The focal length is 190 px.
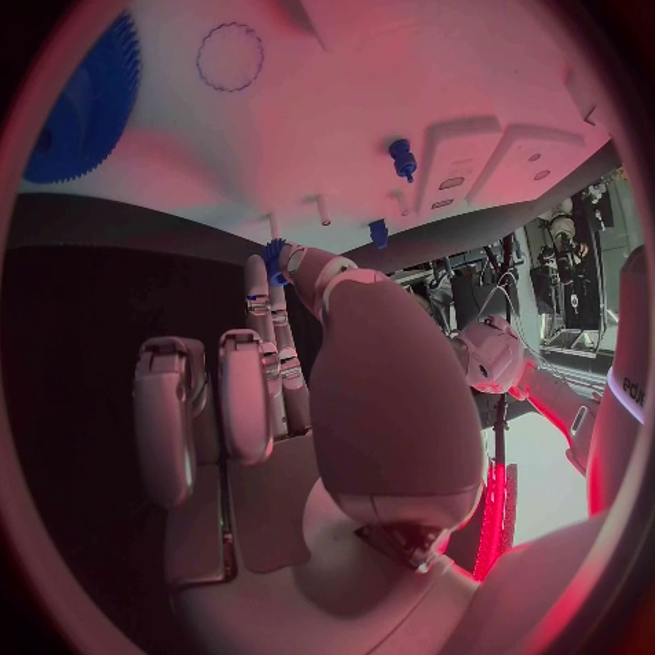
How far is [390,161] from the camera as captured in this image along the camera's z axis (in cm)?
10.9

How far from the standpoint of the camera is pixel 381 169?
117mm

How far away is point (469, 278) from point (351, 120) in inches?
59.25

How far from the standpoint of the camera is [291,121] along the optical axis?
6.7 cm

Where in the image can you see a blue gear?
[86,108]

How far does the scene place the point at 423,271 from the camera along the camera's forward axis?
4.791 ft

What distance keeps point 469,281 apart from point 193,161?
61.65 inches

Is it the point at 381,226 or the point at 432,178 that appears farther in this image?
the point at 381,226

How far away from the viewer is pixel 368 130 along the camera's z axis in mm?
81

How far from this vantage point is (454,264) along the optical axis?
43.70 inches

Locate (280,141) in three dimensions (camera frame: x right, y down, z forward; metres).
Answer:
(-0.024, -0.078, 0.076)

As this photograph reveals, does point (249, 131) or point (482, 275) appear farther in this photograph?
point (482, 275)

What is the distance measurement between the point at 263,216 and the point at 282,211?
1.7 cm

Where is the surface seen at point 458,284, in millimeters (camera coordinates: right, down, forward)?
(972, -254, 1163)

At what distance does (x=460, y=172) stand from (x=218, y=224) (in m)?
0.201

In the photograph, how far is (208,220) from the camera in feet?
0.374

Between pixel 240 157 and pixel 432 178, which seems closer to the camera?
pixel 240 157

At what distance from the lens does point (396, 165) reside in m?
0.098
